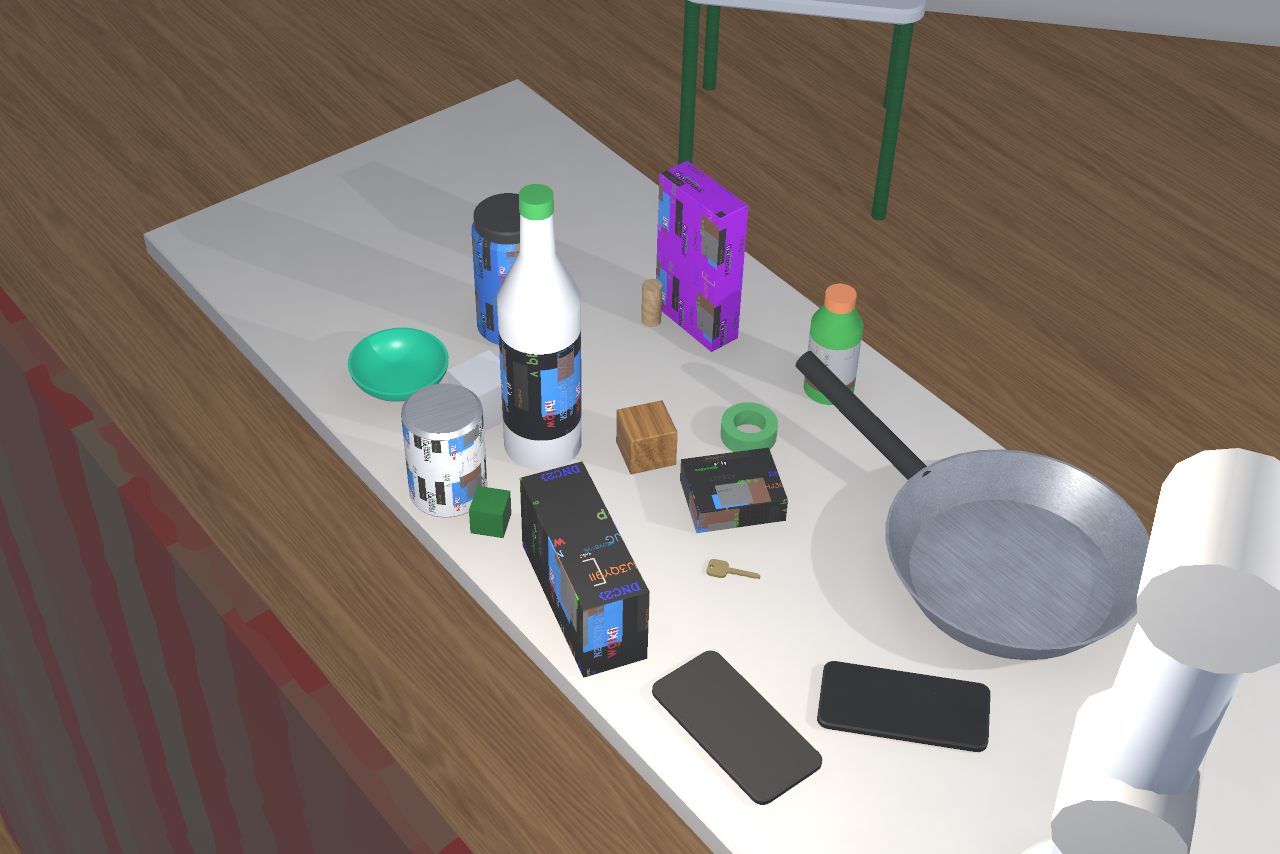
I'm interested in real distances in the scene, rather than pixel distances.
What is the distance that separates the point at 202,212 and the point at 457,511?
561 millimetres

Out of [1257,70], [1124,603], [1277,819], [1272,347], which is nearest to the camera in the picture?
[1277,819]

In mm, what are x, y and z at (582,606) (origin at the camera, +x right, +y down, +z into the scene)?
(-48, 149, 1448)

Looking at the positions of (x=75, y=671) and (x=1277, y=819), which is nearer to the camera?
(x=75, y=671)

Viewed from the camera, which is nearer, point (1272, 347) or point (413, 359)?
point (413, 359)

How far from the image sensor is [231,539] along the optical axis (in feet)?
9.032

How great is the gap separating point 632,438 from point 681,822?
0.918m

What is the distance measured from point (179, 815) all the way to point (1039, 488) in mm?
865

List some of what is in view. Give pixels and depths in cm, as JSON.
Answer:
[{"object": "phone", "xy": [904, 706], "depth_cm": 148.4}, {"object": "box", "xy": [700, 254], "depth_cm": 174.6}]

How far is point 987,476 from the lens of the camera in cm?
165.8

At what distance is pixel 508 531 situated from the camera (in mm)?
1629

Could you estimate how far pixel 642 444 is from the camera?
165.9 cm

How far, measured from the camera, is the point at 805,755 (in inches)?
56.95

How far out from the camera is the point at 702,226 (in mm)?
1721

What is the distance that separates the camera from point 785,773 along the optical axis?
4.703 feet

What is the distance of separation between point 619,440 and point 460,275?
1.036ft

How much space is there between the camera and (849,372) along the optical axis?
68.29 inches

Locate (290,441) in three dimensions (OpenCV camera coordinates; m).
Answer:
(-0.581, 0.024, 2.911)
